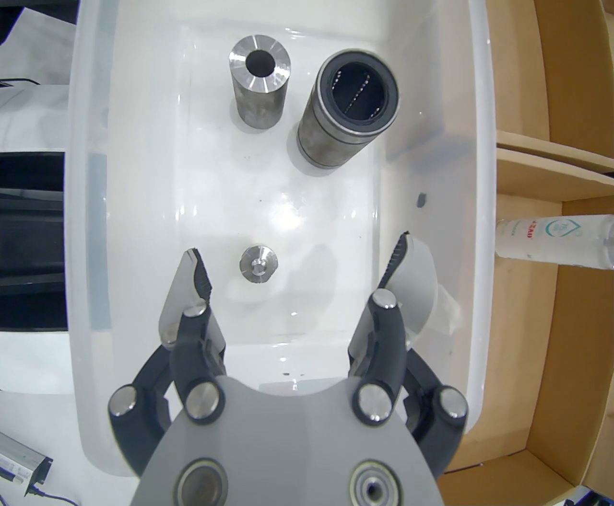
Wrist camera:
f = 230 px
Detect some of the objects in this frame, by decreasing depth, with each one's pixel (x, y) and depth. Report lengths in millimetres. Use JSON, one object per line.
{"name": "translucent plastic bin", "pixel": [162, 163], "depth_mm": 179}
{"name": "hollow metal cylinder", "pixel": [354, 97], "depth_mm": 151}
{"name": "hollow metal cylinder", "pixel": [260, 65], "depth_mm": 145}
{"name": "small metal cylinder", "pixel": [258, 263], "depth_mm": 141}

